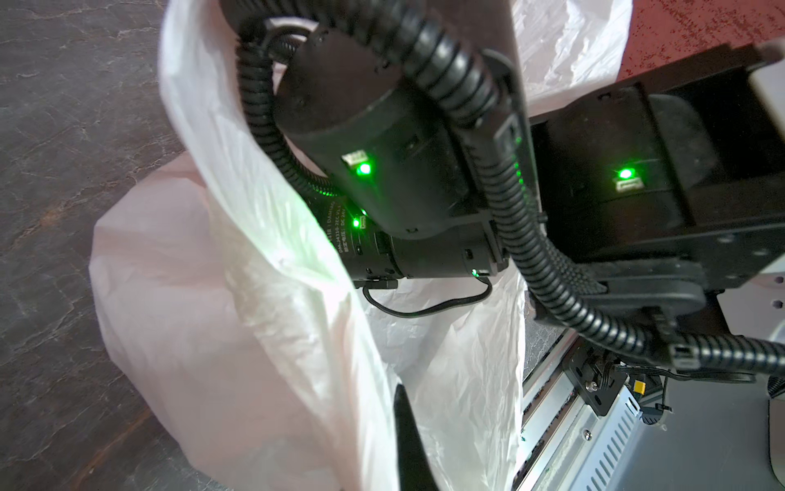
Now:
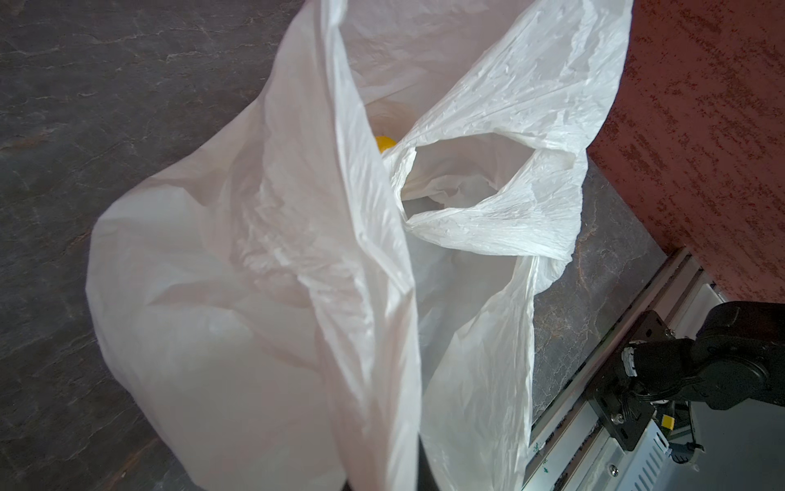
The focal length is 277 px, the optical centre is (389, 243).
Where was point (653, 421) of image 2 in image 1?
[625, 387]
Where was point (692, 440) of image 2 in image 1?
[661, 402]
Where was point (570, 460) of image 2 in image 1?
[546, 428]
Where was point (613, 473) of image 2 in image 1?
[587, 437]
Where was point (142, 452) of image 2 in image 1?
[111, 447]
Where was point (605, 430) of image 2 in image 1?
[580, 398]
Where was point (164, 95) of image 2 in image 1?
[117, 75]
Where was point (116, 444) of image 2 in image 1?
[82, 441]
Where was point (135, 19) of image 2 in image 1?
out of view
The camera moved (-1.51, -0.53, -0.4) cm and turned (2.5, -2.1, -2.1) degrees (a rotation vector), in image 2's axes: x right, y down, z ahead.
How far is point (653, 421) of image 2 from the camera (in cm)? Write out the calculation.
Same point in image 1: (625, 387)
Lens distortion: small, but non-square pixels can throw off triangulation
Estimated depth ≈ 34.6 cm
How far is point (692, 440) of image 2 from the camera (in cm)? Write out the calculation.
Same point in image 1: (661, 402)
Lens distortion: small, but non-square pixels can throw off triangulation
Estimated depth ≈ 35.2 cm
